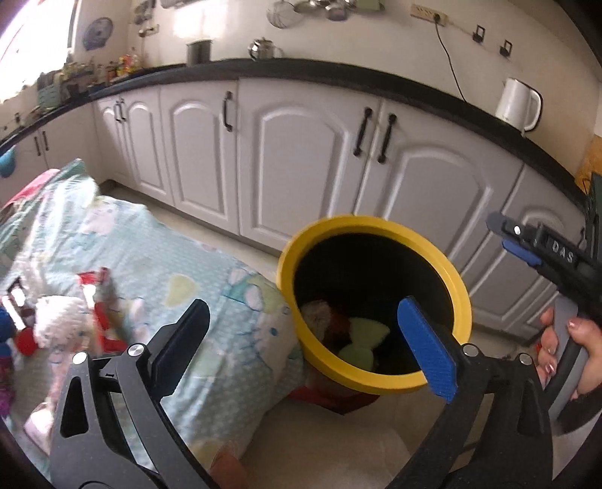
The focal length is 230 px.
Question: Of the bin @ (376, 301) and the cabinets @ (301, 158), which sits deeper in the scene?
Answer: cabinets

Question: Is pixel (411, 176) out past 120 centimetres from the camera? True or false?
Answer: False

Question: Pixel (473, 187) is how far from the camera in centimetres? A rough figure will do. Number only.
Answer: 45

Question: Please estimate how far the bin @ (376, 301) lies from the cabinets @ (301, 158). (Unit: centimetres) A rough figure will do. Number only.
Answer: 42

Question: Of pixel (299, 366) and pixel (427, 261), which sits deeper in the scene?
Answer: pixel (427, 261)

